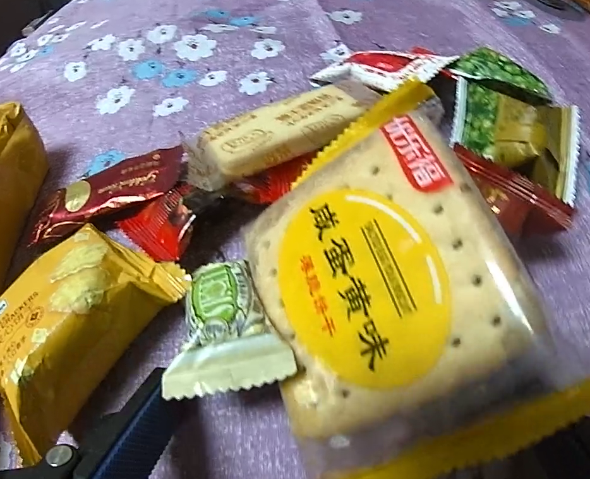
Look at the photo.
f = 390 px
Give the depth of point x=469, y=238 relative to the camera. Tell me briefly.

0.075 meters.

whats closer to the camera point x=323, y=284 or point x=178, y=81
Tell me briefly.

Looks like point x=323, y=284.

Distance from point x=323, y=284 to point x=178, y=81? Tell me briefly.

Best guess: 0.177 meters.

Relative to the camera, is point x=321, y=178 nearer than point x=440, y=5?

yep

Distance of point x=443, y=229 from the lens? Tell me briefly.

0.079 meters, roughly.

